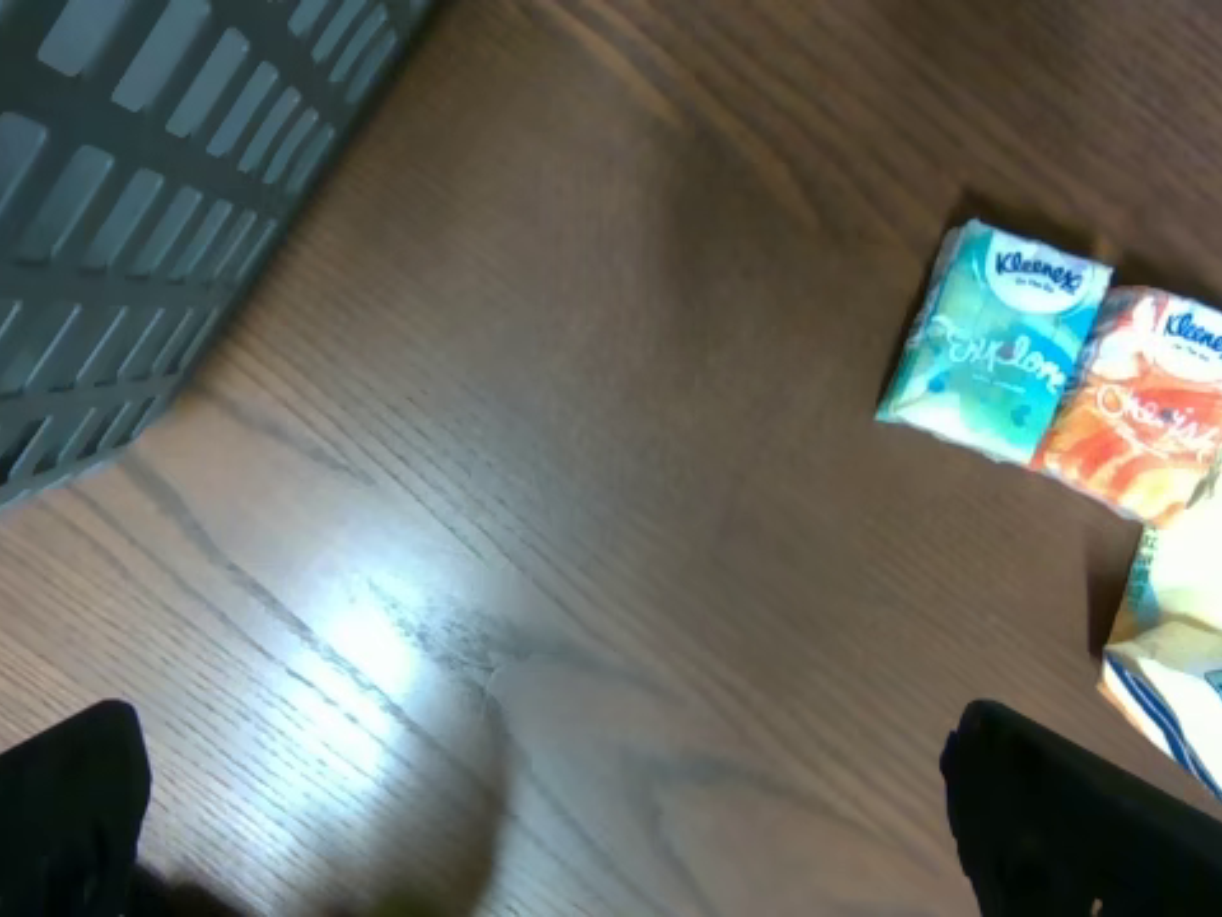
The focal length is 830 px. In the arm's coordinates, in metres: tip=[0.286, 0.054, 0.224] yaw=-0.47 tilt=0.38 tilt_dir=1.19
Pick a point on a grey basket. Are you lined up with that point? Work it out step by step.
Grey basket: pixel (19, 169)
Going straight down, the gripper lands at: (557, 500)
Offset right in the picture: about -0.099 m
Offset up in the picture: about 0.082 m
Picture right, in the arm's axes = (cos(yaw), sin(yaw)) = (cos(-0.47), sin(-0.47)) = (0.892, -0.453)
Picture up, in the arm's axes = (-sin(yaw), cos(yaw)) = (0.453, 0.892)
Move = offset right * picture right + offset up * picture up = -0.099 * (0.892, -0.453) + 0.082 * (0.453, 0.892) = (-0.051, 0.118) m
Target = tip + move = (0.286, 0.054) + (-0.051, 0.118) = (0.235, 0.172) m
Length of the move = sqrt((-0.051)^2 + 0.118^2) = 0.129 m
Lined up (within 0.02 m)? 0.129 >= 0.02, so no
